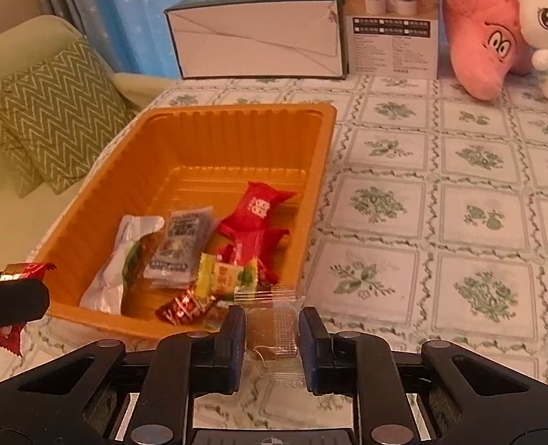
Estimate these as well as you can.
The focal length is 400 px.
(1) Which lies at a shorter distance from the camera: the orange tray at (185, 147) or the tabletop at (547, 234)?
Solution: tabletop
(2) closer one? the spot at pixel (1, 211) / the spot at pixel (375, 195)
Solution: spot at pixel (375, 195)
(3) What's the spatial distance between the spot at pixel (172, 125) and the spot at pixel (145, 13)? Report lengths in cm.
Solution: 95
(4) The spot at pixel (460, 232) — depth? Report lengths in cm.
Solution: 34
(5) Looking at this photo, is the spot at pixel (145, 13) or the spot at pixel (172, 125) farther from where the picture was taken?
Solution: spot at pixel (145, 13)
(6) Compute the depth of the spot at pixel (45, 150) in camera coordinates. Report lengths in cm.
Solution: 105
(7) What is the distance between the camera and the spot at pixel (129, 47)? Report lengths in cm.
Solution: 128
